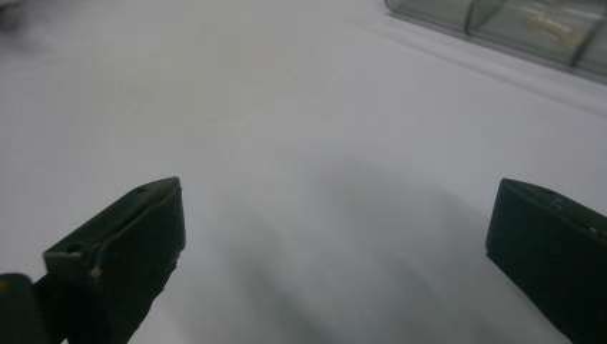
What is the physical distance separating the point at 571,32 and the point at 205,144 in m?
0.23

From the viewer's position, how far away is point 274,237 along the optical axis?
14.3 centimetres

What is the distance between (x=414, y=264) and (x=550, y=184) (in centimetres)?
7.2

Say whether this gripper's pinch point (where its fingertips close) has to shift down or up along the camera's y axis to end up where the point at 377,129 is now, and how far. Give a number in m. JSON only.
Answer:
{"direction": "up", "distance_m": 0.029}

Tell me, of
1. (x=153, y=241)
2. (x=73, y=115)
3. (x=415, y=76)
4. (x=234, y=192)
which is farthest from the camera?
(x=73, y=115)

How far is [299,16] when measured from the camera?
0.25 m

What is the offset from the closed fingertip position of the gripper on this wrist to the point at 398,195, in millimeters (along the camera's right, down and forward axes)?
(36, 5, 32)

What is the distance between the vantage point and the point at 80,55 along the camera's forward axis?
0.873ft

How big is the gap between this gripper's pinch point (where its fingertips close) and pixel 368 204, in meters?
0.04

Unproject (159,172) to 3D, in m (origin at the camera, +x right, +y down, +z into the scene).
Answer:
(-0.081, 0.001, 0.176)

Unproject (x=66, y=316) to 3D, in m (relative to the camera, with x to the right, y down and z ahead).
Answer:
(-0.043, 0.026, 0.057)

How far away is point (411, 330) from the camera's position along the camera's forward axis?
11.3 centimetres

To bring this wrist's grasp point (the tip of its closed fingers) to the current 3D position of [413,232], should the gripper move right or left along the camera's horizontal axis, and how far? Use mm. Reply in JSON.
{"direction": "right", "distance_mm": 39}

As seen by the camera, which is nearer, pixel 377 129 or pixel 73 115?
pixel 377 129

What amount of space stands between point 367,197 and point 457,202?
40mm

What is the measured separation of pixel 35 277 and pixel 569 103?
276mm

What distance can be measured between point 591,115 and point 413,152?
9.0 cm

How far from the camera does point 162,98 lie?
0.704ft

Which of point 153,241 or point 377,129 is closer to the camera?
point 153,241

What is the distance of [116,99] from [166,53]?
55 millimetres

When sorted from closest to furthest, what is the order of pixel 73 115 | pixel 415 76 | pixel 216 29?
pixel 415 76, pixel 73 115, pixel 216 29

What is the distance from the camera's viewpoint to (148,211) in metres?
0.07

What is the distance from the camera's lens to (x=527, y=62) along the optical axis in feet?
0.59

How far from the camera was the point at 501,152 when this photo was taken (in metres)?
0.15

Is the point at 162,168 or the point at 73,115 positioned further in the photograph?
the point at 73,115

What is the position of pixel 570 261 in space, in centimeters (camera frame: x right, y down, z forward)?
(5.7, 1.9, 6.5)

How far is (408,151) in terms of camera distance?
158 millimetres
